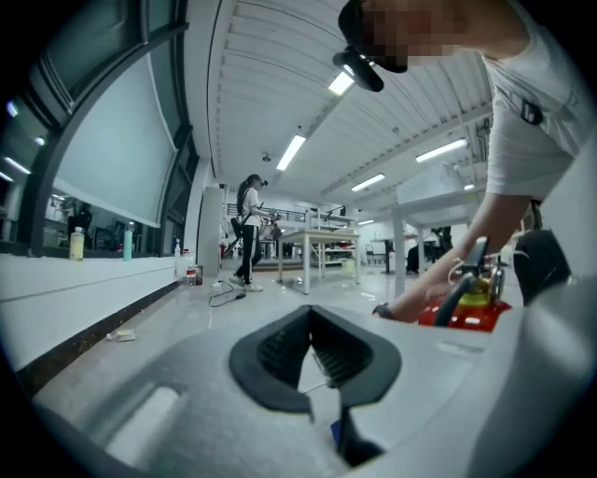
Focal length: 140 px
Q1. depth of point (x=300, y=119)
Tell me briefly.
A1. Around 6.6 feet.

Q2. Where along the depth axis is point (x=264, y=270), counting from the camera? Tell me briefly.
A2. Somewhere near 10.8 feet.

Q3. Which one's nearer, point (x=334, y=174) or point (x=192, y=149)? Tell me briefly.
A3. It's point (x=192, y=149).

